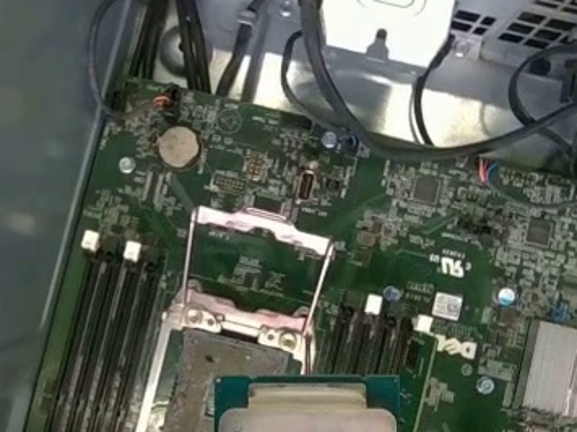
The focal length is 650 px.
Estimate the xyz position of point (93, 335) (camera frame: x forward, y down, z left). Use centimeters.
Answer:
(30.8, 5.8, 9.4)

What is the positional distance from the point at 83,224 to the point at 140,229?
28mm

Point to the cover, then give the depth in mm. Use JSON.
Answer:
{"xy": [228, 220], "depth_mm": 315}

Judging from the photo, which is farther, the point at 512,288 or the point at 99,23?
the point at 512,288

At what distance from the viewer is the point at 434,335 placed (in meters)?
0.313

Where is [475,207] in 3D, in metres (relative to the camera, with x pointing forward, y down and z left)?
(0.318, -0.004, -0.091)

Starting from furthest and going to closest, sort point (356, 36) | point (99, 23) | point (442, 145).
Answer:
point (442, 145), point (99, 23), point (356, 36)

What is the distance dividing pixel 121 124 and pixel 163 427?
0.490ft

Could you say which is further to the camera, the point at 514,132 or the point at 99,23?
the point at 514,132

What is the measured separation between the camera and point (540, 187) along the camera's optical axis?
0.319 m

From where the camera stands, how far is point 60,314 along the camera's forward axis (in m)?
0.312

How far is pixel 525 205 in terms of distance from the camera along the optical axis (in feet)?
1.040

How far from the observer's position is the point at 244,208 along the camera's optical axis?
1.037ft

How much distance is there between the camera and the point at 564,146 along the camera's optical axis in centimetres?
31.5

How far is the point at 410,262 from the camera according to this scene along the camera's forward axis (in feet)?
1.037

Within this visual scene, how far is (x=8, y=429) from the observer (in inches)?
11.89

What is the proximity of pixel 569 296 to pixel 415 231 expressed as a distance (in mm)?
81

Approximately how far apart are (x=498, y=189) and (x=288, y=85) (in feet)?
0.384
